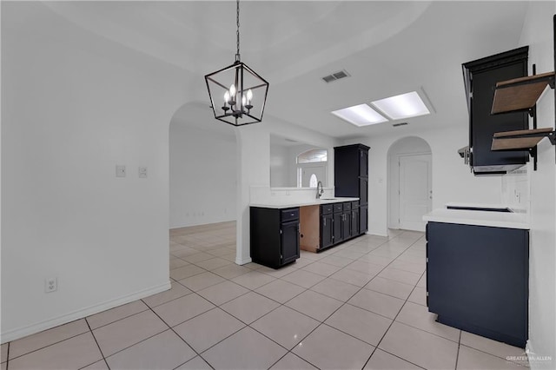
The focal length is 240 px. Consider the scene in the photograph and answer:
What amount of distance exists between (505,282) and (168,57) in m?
3.64

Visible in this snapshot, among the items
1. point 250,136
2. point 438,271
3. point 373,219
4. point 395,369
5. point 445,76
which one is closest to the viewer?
point 395,369

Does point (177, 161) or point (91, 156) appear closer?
point (91, 156)

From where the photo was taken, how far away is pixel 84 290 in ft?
7.09

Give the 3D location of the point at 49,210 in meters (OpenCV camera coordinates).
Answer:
(-1.94, 0.22, 2.00)

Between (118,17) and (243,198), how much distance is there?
2470mm

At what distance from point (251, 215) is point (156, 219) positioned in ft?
4.73

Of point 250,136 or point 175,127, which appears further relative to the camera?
point 175,127

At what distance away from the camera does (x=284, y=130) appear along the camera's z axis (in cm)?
452

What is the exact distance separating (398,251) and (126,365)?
4.24 metres

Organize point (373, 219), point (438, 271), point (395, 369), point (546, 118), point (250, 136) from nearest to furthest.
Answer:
1. point (546, 118)
2. point (395, 369)
3. point (438, 271)
4. point (250, 136)
5. point (373, 219)

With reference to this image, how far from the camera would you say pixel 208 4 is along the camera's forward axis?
2.02 meters

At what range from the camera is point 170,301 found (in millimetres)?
2441

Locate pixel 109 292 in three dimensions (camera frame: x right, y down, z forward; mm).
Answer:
(-1644, 1049, 2309)

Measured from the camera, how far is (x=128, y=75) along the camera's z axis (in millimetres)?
2449

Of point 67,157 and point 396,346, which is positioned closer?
point 396,346

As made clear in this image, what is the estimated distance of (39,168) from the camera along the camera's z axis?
6.41 ft

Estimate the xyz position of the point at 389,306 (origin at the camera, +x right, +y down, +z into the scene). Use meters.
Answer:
(1.11, 1.21, 2.35)

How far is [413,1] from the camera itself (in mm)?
1802

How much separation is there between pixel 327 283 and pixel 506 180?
9.23 feet

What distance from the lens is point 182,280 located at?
9.79 feet

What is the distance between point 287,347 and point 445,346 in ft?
3.87

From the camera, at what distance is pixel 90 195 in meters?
2.21
